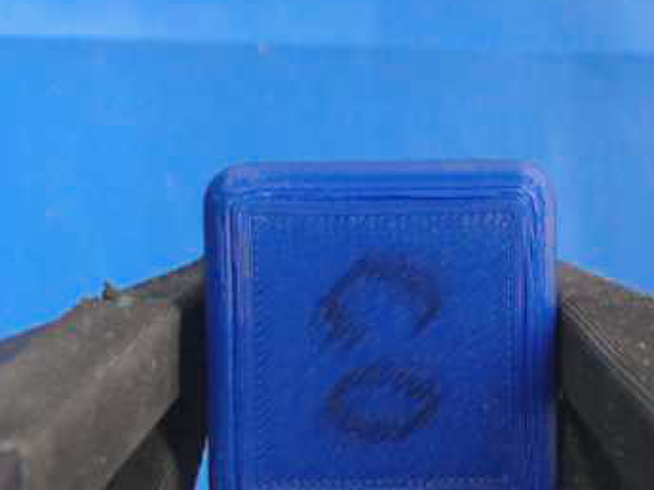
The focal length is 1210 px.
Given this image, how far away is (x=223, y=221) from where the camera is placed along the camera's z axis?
13.2 centimetres

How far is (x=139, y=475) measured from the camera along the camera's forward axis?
0.444 feet

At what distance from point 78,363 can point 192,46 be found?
0.803ft

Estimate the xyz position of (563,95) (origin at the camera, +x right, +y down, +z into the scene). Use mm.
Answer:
(70, -44, 354)

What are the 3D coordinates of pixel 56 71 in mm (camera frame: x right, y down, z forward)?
(-77, -50, 347)

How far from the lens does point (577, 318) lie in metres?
0.131

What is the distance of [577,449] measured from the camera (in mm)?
135

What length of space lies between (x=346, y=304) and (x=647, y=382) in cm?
3.6

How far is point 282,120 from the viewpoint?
1.148ft

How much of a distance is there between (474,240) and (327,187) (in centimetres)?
1.7

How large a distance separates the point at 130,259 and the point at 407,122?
89 mm

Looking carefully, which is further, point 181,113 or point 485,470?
point 181,113

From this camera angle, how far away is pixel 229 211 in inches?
5.19

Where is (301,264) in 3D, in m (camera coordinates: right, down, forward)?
(-0.003, 0.002, 0.132)

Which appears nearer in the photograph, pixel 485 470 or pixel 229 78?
pixel 485 470

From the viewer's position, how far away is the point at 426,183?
0.132 meters

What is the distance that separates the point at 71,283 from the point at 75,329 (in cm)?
22.5

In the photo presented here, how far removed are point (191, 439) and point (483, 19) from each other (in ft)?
0.776

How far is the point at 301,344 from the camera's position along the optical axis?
13.2 cm

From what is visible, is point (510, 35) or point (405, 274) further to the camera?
point (510, 35)

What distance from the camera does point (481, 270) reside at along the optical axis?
0.131 meters
